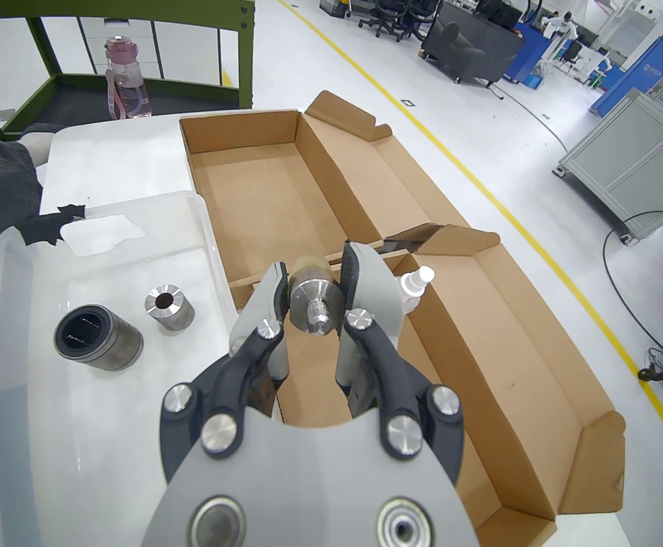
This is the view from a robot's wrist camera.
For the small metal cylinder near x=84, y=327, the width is fifty-five millimetres.
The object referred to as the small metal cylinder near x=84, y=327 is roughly eighty-one millimetres long.
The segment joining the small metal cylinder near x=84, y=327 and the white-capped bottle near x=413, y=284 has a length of three hundred twenty-eight millimetres.
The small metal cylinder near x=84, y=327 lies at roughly two hundred thirty-five millimetres from the camera.
